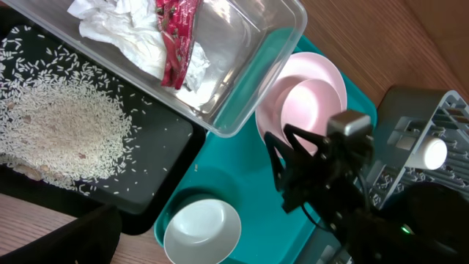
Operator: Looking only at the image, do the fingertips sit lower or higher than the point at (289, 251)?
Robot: The fingertips are higher in the image.
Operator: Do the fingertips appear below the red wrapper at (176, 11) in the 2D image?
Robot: Yep.
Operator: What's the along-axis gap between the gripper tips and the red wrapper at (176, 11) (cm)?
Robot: About 24.9 centimeters along the axis.
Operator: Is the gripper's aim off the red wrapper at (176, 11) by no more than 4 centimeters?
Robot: nope
